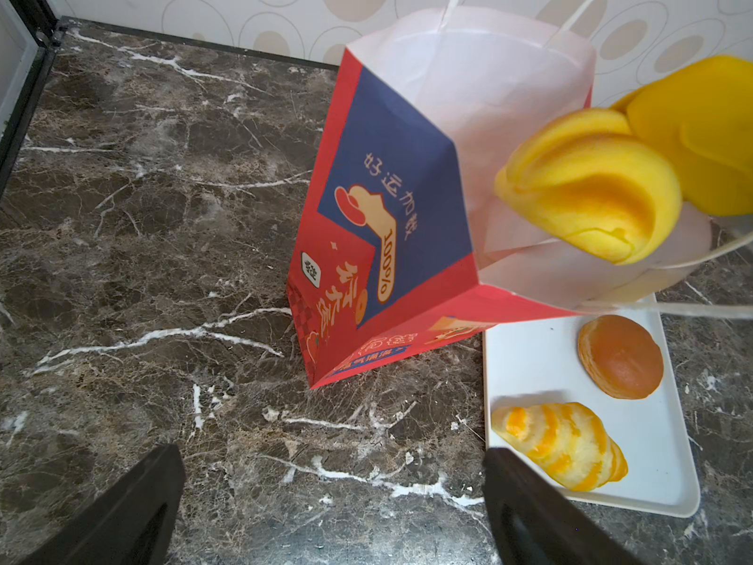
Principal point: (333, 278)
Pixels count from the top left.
Operator: Starting at the gripper's fingertips, how far do you go along each camera axis (x forward, y left, z up) to get to the round brown bun? Answer in inches as x, y, z.
Robot: (11.0, -13.4, -1.1)
Operator: What is the position of the croissant relative to the gripper's fingertip point, as x, y, z in inches with camera axes x forward, y left, z up?
Robot: (9.1, -9.3, -3.8)
